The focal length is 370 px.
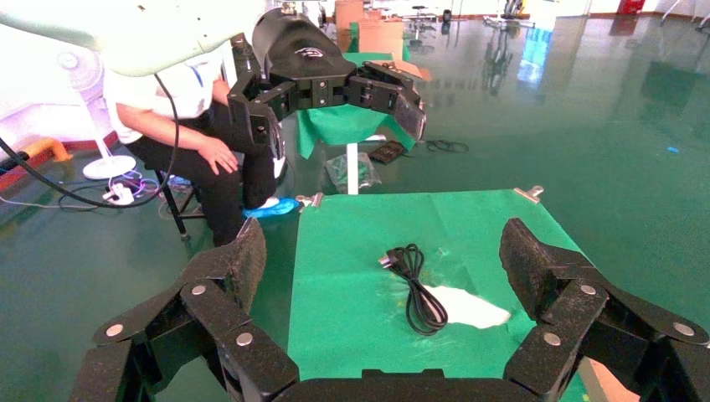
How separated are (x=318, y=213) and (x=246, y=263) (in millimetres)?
756

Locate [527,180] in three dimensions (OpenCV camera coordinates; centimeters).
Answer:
(100.5, -14.6, 215.7)

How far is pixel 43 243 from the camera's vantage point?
6.190 feet

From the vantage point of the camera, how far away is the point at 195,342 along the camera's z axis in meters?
0.098

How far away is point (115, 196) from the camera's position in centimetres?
212.0

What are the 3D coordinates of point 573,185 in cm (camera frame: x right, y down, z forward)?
(125.5, -11.4, 210.3)

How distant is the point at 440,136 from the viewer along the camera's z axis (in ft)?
8.741

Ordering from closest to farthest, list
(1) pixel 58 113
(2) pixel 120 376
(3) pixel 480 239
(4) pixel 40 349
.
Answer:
(2) pixel 120 376
(3) pixel 480 239
(4) pixel 40 349
(1) pixel 58 113

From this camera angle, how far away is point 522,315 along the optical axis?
2.030 feet

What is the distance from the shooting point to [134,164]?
7.668 ft

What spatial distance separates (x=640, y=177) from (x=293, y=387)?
2.704 meters

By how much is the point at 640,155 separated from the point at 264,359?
9.858 ft

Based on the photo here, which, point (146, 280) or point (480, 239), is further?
point (146, 280)

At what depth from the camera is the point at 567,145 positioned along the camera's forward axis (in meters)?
2.502

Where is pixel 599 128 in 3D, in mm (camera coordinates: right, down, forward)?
(1820, -577, 2727)

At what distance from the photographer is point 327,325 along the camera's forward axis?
609 millimetres

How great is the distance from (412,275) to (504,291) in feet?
0.552

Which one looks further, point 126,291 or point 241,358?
point 126,291

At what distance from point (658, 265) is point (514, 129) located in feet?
4.695

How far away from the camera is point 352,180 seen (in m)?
2.099

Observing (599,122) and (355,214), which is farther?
(599,122)

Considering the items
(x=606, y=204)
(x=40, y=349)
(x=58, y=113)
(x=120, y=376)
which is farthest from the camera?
(x=58, y=113)

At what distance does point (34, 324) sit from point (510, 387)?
1.990 meters
